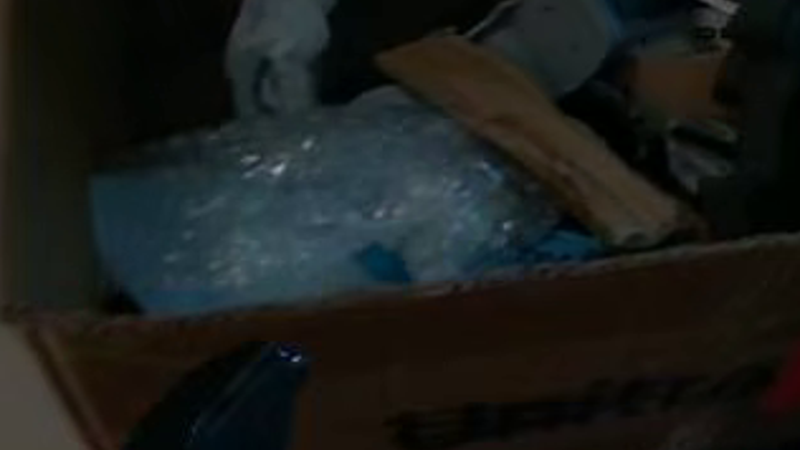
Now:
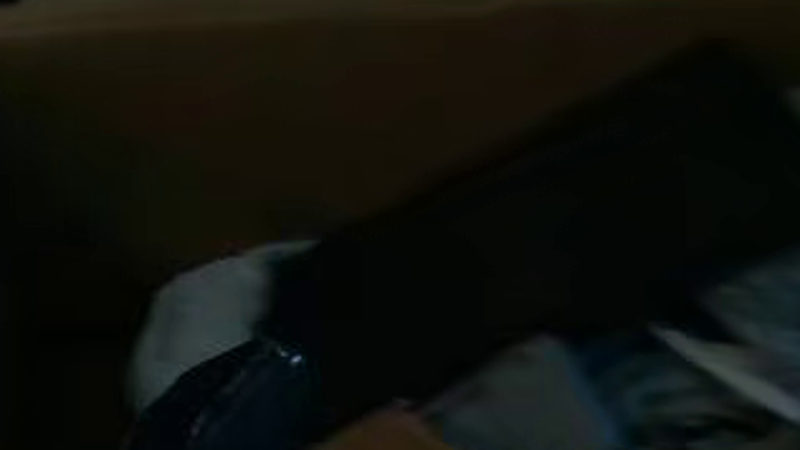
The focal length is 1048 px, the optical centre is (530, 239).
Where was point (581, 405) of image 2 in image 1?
[590, 4]
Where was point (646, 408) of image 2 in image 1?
[645, 29]
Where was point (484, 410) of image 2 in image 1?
[515, 27]
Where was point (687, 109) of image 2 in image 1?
out of view
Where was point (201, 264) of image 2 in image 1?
out of view
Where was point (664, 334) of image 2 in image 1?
out of view
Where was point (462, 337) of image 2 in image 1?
out of view
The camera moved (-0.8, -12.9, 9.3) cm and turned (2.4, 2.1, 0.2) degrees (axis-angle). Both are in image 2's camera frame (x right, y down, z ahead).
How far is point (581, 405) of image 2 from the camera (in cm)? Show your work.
In image 1: (590, 4)
Lens distortion: small
Without the rotation = (590, 4) rotated by (-2.4, -2.1, -0.2) degrees = (550, 50)
Disparity in y = 50 - 405 = -355 px
Pixels from centre = 50 - 239 = -189 px
Depth = (focal length × move down - pixels from centre × move ahead) / disparity = (1048 × (-12.9) - (-189) × 9.3) / (-355) = (-13519.2 - (-1757.7)) / (-355) = -11761.5 / (-355) = 33.1 cm
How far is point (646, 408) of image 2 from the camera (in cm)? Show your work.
In image 1: (645, 29)
Lens distortion: small
Without the rotation = (645, 29) rotated by (-2.4, -2.1, -0.2) degrees = (605, 75)
Disparity in y = 75 - 408 = -333 px
Pixels from centre = 75 - 239 = -164 px
Depth = (focal length × move down - pixels from centre × move ahead) / disparity = (1048 × (-12.9) - (-164) × 9.3) / (-333) = (-13519.2 - (-1525.2)) / (-333) = -11994 / (-333) = 36.0 cm
